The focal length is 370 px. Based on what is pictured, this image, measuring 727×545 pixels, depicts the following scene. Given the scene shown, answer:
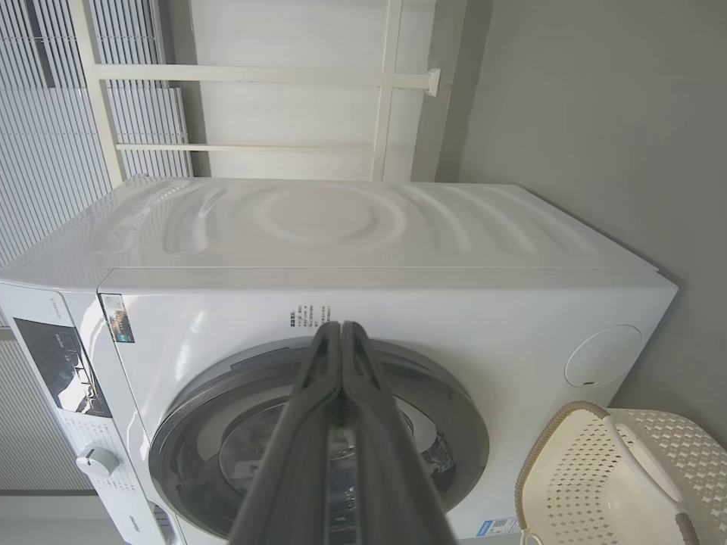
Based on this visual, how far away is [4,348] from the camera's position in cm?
154.8

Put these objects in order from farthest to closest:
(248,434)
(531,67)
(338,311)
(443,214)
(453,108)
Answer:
(453,108)
(531,67)
(443,214)
(248,434)
(338,311)

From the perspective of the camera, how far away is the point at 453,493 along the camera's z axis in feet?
1.923

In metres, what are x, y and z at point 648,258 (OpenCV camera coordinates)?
(0.408, -0.019, 0.568)

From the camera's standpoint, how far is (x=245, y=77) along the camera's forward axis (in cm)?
115.5

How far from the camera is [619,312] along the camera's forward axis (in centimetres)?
49.6

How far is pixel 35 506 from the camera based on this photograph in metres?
2.026

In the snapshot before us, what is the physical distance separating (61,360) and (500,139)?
1.022 metres

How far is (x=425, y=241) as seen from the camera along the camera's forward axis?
56.4cm

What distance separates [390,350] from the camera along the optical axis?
444 millimetres

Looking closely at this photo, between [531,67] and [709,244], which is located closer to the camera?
[709,244]

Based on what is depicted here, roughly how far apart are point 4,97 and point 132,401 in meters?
1.381

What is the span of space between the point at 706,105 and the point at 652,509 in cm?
54.4

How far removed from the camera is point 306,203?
683 millimetres

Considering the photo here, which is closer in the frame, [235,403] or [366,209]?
[235,403]

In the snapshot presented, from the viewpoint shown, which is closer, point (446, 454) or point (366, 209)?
point (446, 454)

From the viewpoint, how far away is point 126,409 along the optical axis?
1.511ft

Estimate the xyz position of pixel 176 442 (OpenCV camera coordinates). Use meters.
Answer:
(-0.242, 0.219, 0.444)

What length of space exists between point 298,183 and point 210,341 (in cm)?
46.3

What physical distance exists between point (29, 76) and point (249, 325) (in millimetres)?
1403

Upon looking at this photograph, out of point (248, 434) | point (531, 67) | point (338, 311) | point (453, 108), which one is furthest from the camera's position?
point (453, 108)

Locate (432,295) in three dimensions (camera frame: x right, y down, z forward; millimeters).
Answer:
(77, 27, 440)

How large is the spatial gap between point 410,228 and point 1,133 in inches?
60.12
